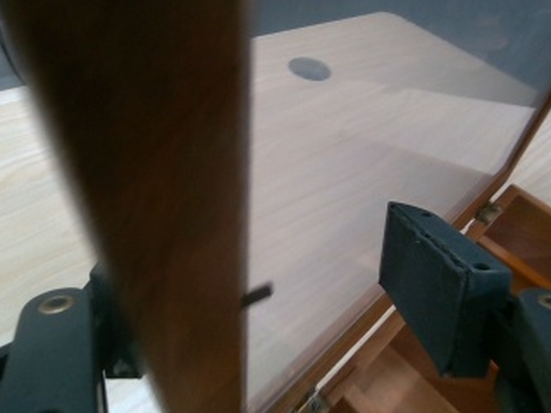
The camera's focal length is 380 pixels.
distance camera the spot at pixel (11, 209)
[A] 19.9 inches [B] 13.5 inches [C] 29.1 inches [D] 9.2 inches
D
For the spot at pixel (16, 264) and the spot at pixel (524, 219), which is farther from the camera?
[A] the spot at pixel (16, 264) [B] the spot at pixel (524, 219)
B
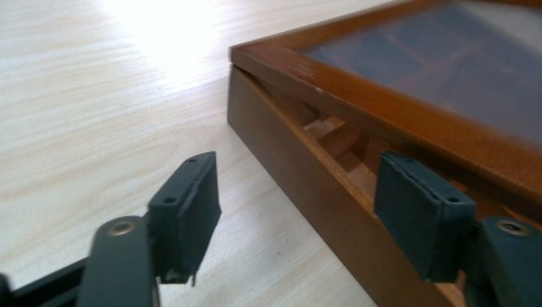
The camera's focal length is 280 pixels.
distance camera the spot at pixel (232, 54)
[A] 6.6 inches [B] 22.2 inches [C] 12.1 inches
A
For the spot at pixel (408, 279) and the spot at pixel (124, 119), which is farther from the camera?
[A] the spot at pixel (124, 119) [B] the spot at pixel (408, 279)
A
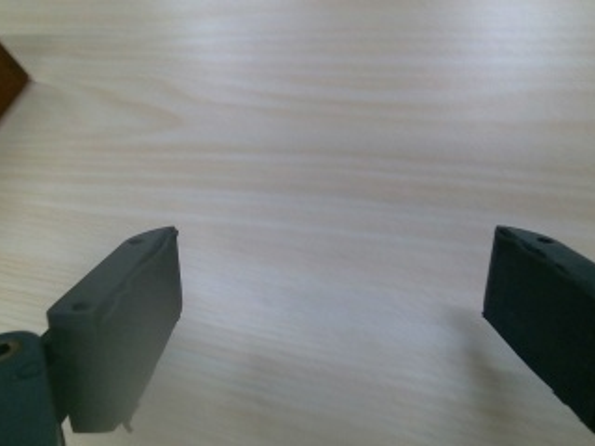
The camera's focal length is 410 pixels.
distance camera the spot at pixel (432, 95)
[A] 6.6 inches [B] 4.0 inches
A
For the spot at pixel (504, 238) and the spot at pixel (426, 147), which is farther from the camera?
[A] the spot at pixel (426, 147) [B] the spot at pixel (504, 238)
A
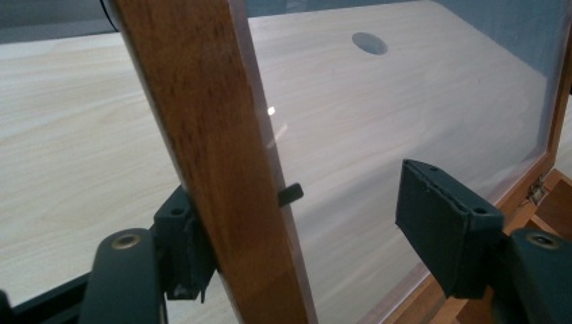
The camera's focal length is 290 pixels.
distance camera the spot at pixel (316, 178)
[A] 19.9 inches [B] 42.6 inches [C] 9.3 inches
C
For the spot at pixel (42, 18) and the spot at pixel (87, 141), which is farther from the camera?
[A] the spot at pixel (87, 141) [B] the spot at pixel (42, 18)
B
